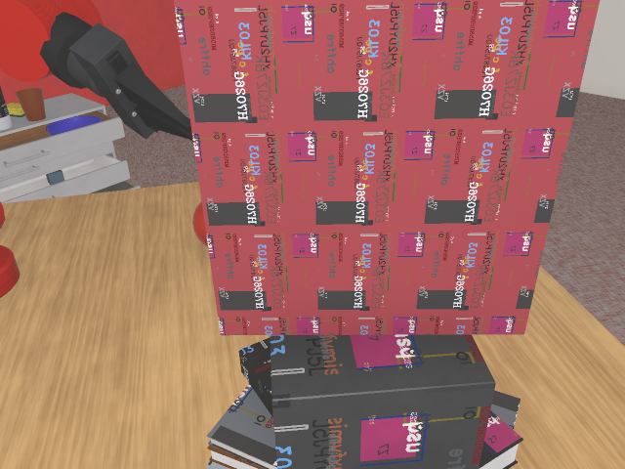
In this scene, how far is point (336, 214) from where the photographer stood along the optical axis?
0.322m

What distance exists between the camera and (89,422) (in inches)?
20.14

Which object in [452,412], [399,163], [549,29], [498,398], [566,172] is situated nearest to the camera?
[549,29]

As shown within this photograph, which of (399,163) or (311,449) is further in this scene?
(311,449)

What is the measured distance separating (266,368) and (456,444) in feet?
0.552

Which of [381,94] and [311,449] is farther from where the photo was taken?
[311,449]

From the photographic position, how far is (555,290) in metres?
0.669

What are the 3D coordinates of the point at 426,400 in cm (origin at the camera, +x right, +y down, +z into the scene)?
(6.9, 10.0, 33.4)

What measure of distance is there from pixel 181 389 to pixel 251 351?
0.114 m

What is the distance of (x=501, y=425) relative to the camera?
1.325ft

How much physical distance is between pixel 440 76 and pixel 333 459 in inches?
9.52

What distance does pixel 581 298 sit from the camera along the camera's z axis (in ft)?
5.594

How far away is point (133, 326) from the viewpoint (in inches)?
24.72

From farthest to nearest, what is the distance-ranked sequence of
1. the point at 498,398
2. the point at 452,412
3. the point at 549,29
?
the point at 498,398
the point at 452,412
the point at 549,29

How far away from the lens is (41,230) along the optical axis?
2.706ft

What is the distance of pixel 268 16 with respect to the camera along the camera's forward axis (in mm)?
267

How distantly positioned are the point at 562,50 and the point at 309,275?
186mm

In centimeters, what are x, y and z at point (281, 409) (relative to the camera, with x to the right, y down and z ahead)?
(-1.8, 10.4, 32.7)

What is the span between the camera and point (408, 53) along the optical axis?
0.275 metres

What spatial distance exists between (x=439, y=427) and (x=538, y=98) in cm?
20.5

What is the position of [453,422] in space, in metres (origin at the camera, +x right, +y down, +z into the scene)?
(0.088, 0.118, 0.346)

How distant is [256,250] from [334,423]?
0.380 ft
